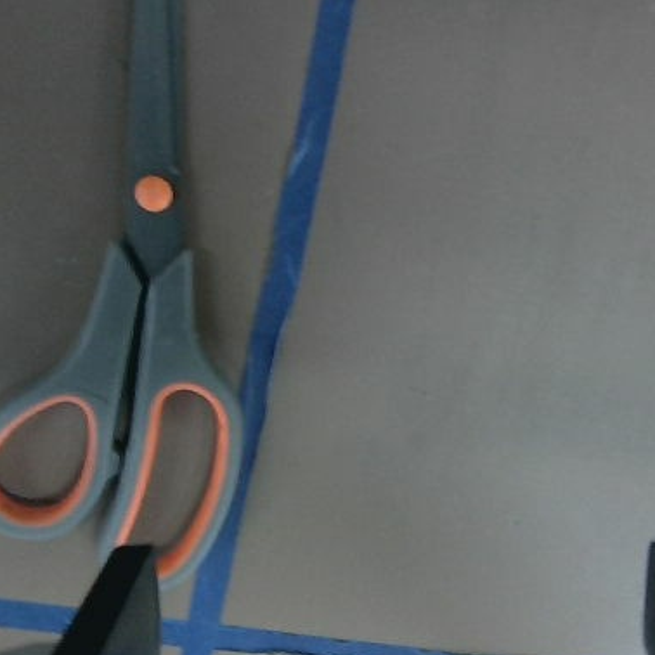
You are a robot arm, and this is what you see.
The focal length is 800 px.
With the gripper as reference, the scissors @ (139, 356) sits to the left.
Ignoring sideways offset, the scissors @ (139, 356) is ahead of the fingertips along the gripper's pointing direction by 7.4cm.
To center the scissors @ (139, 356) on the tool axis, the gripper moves 6.8cm to the left and 4.3cm up.
